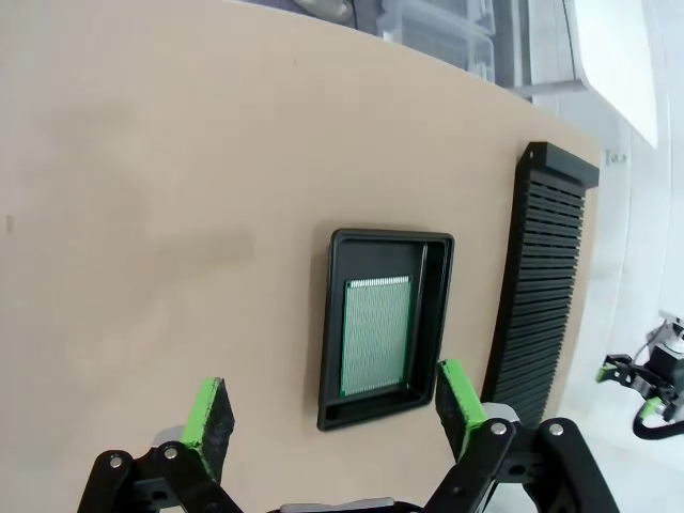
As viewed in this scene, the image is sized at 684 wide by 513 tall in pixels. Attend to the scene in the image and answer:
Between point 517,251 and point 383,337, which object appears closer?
point 383,337

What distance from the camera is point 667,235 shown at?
1.110 metres

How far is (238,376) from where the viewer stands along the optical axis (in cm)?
31.9

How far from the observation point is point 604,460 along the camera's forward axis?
4.040 feet

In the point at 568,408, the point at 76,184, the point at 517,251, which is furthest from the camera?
the point at 568,408

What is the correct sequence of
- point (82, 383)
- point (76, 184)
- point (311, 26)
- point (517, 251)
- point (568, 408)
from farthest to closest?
point (568, 408)
point (517, 251)
point (311, 26)
point (82, 383)
point (76, 184)

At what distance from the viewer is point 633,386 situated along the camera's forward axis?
425mm

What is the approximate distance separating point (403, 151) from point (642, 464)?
1660mm

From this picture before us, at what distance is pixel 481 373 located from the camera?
48.7 cm

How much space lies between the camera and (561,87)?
81.4 centimetres

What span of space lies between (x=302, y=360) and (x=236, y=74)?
0.838 feet

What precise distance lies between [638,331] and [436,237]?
141.5 centimetres

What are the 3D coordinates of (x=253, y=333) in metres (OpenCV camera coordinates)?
(-0.074, 0.062, 0.320)

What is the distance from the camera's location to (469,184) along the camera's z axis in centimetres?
41.6

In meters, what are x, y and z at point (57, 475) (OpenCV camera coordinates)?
(-0.256, 0.193, 0.242)

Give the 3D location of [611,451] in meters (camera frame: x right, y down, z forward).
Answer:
(1.156, 0.811, 1.210)

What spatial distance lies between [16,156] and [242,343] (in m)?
0.240

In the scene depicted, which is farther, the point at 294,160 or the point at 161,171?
the point at 294,160

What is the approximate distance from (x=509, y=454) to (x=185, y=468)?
0.086m

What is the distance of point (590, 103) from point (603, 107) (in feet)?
0.228

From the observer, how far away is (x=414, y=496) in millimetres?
471

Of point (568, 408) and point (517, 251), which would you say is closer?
point (517, 251)

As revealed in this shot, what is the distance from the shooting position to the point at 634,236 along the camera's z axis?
124.2cm
